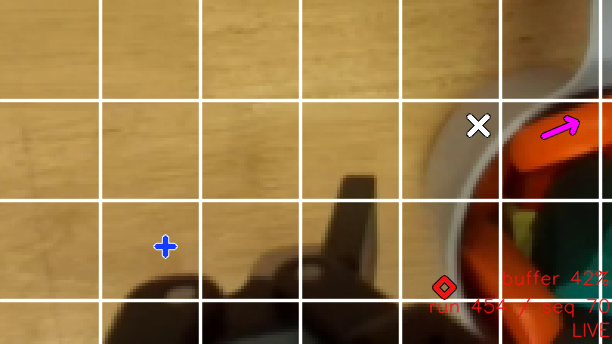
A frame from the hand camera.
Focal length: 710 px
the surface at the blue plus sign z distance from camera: 23.3cm
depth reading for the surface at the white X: 19.3cm
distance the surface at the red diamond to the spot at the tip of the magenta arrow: 8.7cm
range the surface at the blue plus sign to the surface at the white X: 10.4cm
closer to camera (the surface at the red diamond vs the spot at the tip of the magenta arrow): The spot at the tip of the magenta arrow
